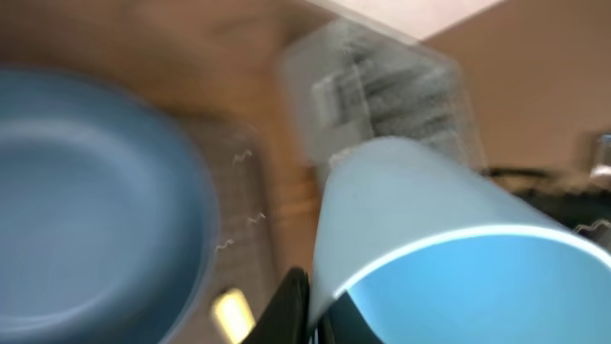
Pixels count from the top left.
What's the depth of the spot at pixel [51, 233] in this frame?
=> 8.7 inches
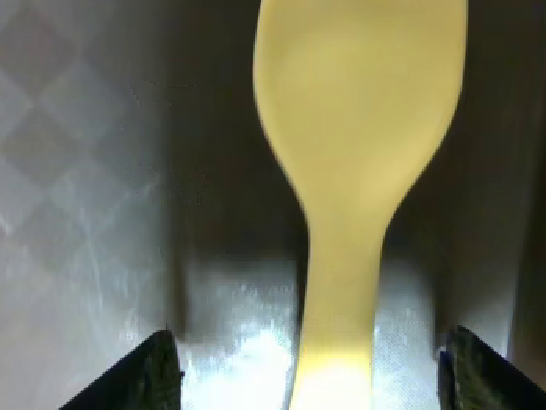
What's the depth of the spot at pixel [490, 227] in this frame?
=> 3.8 inches
